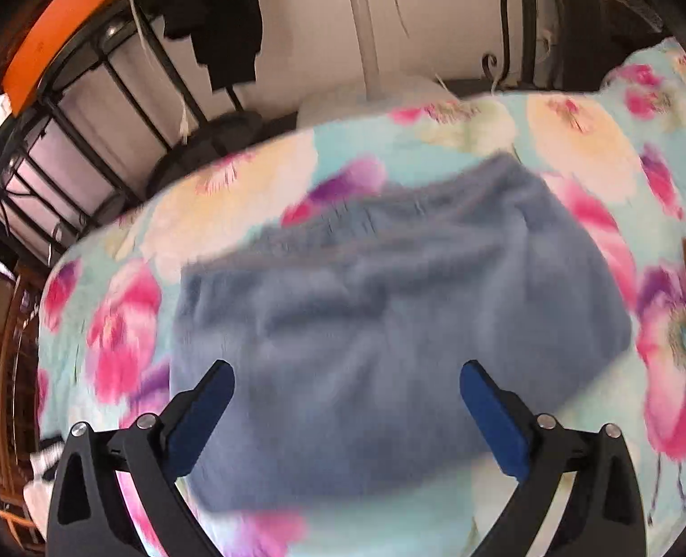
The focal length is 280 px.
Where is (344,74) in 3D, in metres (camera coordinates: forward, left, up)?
(0.593, -0.003, 0.545)

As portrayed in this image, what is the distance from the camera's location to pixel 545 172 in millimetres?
241

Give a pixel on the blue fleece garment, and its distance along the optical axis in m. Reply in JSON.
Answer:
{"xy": [385, 316], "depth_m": 0.185}

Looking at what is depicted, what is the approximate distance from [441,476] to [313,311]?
15.0 centimetres

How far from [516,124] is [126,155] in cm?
101.7

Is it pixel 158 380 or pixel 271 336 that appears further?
pixel 158 380

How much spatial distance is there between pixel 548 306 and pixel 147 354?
38.1 centimetres

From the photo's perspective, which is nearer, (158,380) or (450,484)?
(450,484)

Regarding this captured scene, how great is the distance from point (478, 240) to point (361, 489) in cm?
19.7

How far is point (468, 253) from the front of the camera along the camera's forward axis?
185mm

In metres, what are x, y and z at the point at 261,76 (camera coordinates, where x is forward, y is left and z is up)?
(0.564, 0.215, 0.532)

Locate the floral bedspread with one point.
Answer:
(587, 140)

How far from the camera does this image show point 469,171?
210mm

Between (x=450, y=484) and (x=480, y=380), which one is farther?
(x=450, y=484)

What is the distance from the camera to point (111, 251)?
344 mm

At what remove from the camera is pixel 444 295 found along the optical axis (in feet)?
0.604

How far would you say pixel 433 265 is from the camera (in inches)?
7.44

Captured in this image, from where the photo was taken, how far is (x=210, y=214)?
303mm

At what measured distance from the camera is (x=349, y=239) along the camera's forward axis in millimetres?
215
